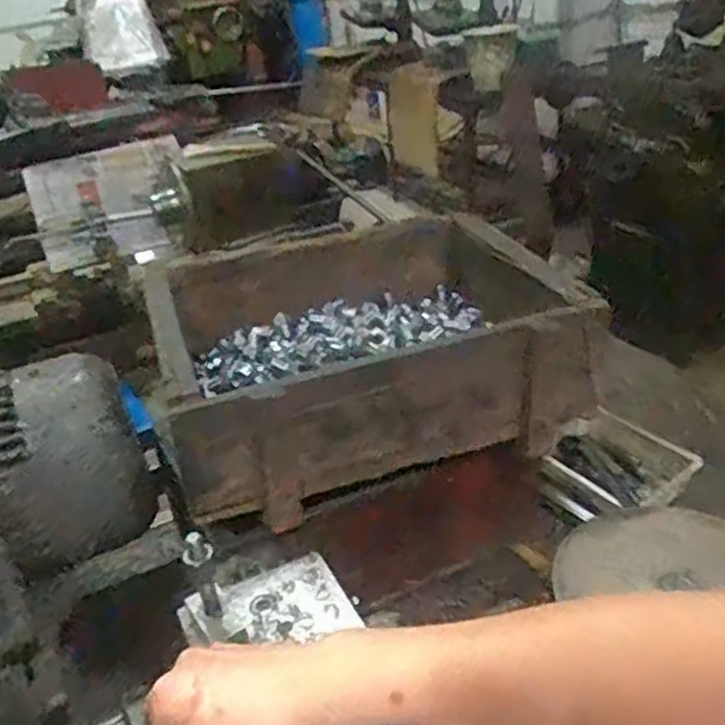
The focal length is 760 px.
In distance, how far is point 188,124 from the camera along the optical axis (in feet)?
8.956

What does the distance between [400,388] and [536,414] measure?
15.4cm

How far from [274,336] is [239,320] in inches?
4.06

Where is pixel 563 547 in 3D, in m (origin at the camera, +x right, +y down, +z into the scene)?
(0.172, 0.158, 0.650)

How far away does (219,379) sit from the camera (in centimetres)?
79.5

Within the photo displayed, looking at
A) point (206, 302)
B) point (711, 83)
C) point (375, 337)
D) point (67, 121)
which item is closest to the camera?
point (711, 83)

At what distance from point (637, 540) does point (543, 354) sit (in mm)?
178

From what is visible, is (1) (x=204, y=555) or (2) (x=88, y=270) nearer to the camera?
(1) (x=204, y=555)

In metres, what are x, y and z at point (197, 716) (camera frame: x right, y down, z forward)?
(-0.079, 0.171, 0.367)

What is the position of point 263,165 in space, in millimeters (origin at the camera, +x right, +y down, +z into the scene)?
(-167, -333, 1292)

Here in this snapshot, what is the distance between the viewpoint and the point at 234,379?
76.3cm

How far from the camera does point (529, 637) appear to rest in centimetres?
34.6

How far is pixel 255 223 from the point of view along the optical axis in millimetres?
1355

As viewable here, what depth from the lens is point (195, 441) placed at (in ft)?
2.079

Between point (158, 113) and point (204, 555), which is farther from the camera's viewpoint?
point (158, 113)

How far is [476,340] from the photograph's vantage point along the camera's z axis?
665 mm

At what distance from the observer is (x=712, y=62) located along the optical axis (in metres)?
0.609

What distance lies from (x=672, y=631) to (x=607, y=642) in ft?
0.091

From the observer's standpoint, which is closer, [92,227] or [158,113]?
[92,227]

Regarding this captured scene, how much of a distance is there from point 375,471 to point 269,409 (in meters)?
0.131

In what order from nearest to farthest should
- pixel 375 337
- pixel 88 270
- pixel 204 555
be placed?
pixel 204 555 < pixel 375 337 < pixel 88 270

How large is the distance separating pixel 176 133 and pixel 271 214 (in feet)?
5.182

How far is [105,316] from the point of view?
1211mm
